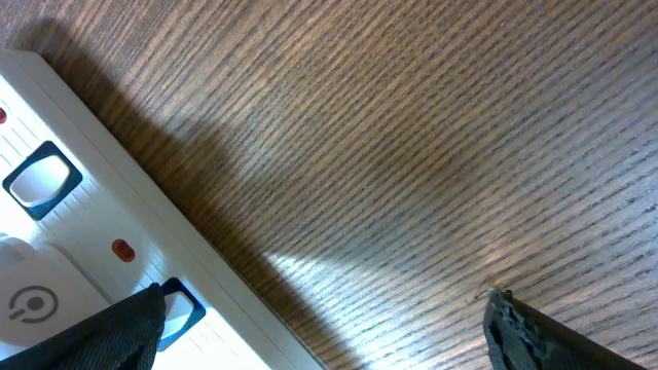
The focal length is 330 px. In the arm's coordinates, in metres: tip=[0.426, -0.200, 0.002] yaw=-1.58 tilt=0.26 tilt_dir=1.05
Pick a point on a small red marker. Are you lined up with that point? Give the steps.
Small red marker: pixel (121, 248)
Where the gripper would land: (334, 282)
Offset right in the image ≈ -0.059 m
Offset up in the image ≈ 0.014 m
Image right, in the arm's axes = (cos(yaw), sin(yaw)) = (cos(-1.58), sin(-1.58)) = (-0.009, -1.000)
Image up, in the arm's axes = (-sin(yaw), cos(yaw)) = (1.000, -0.009)
Move = offset right × image right + offset up × image up = -0.059 × (-0.009, -1.000) + 0.014 × (1.000, -0.009) = (0.015, 0.059) m
Goal = tip + move = (0.426, -0.200) + (0.015, 0.059) = (0.441, -0.141) m
Length of the move = √(0.015² + 0.059²) = 0.061 m
Lined up (within 0.02 m)? 0.061 ≥ 0.02, so no
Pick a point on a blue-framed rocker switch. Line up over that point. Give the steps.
Blue-framed rocker switch: pixel (41, 180)
Where the gripper would land: (334, 282)
Offset right in the image ≈ -0.082 m
Offset up in the image ≈ 0.034 m
Image right, in the arm's axes = (cos(yaw), sin(yaw)) = (cos(-1.58), sin(-1.58)) = (-0.009, -1.000)
Image up, in the arm's axes = (-sin(yaw), cos(yaw)) = (1.000, -0.009)
Move = offset right × image right + offset up × image up = -0.082 × (-0.009, -1.000) + 0.034 × (1.000, -0.009) = (0.035, 0.082) m
Goal = tip + move = (0.426, -0.200) + (0.035, 0.082) = (0.461, -0.118) m
Length of the move = √(0.035² + 0.082²) = 0.089 m
Lined up before moving (within 0.02 m)? 0.089 ≥ 0.02, so no
